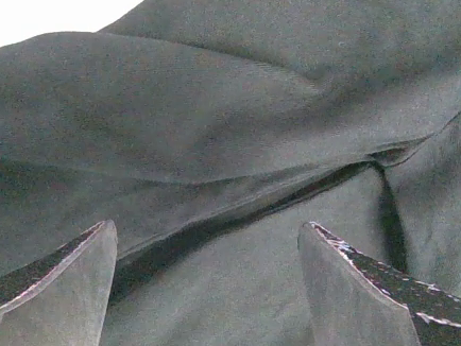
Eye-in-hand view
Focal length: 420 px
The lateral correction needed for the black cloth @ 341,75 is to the right.
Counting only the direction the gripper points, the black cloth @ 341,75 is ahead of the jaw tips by 4.7 cm.
